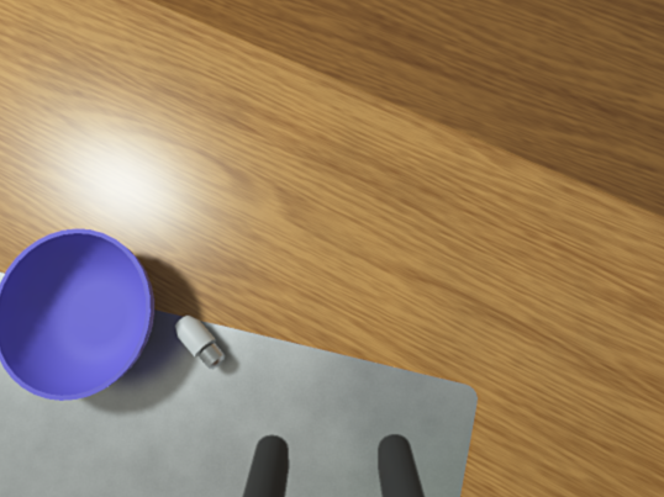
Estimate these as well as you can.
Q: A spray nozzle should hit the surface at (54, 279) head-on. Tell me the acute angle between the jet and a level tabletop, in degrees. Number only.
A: 52
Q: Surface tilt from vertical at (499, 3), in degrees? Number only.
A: 90
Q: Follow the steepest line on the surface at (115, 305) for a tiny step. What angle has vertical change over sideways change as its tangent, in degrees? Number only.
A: 0
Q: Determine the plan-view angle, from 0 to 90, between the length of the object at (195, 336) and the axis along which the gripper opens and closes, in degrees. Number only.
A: 47
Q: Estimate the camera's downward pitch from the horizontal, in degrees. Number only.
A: 78
